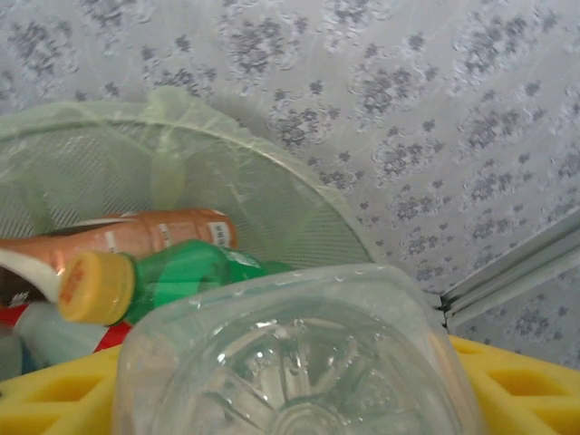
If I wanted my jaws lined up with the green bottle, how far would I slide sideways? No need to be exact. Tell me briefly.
My estimate is 76 millimetres left.

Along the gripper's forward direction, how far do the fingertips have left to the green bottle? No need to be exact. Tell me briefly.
About 50 millimetres.

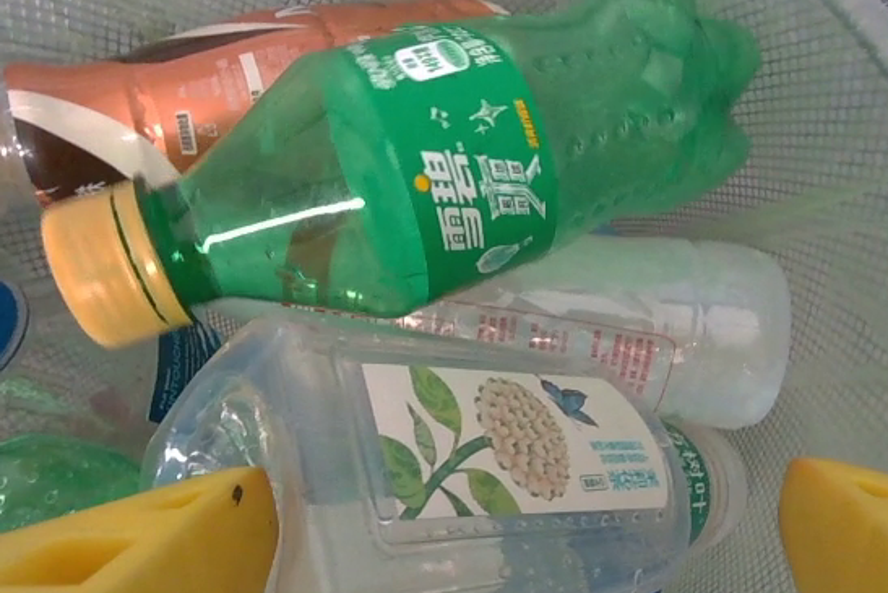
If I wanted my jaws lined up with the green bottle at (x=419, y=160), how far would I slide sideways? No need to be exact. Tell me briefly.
My estimate is 20 millimetres left.

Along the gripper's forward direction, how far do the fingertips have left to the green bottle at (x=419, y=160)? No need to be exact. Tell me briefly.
About 43 millimetres.

